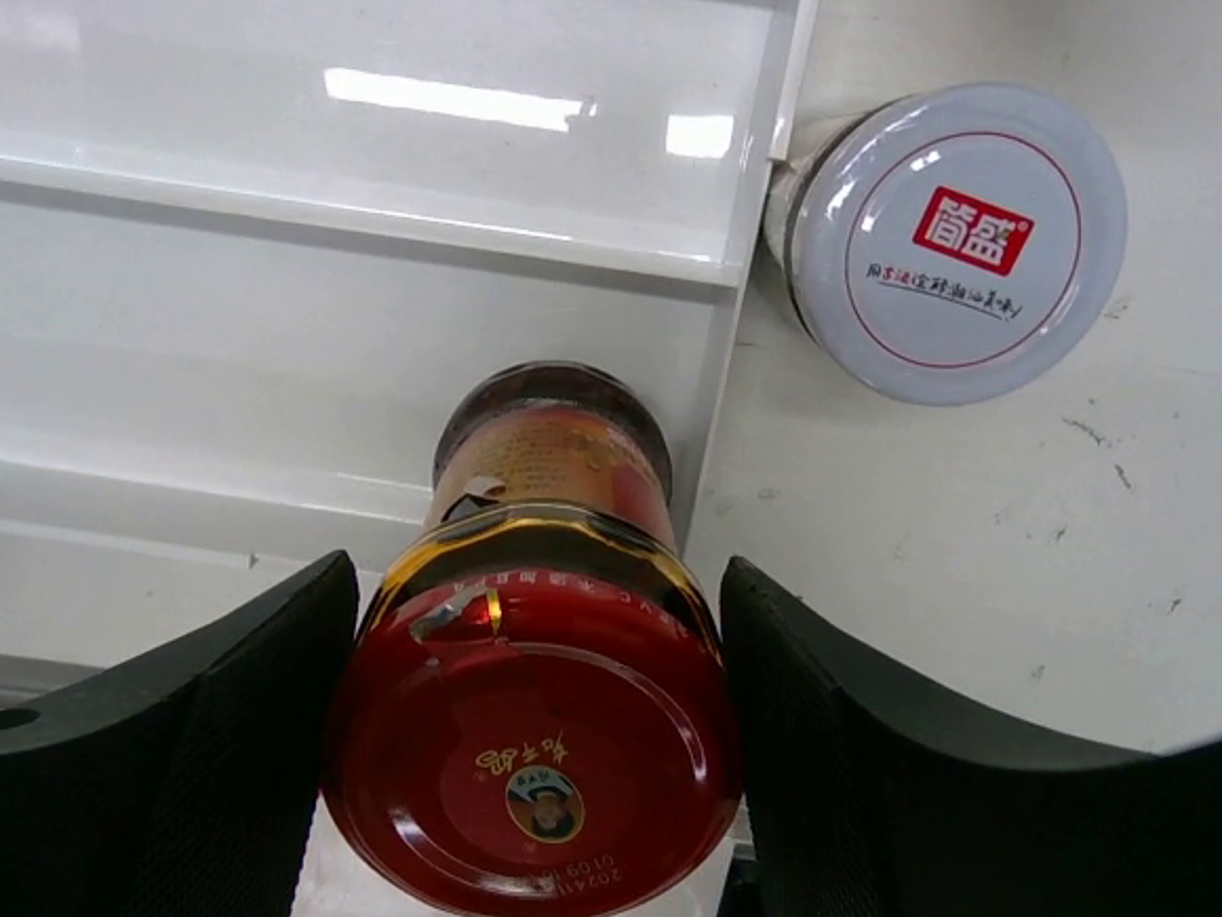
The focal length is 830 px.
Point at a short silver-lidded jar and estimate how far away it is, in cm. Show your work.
Location: (957, 241)
Endpoints: (890, 106), (1027, 381)
Size in the image = √((1027 - 890)² + (381 - 106)²) = 307 px
Real size ≈ 6.1 cm
Depth = focal length × real size / size in the image = 830 × 6.1 / 307 = 16.5 cm
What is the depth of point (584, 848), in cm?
12.7
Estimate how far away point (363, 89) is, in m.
0.235
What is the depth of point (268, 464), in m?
0.281
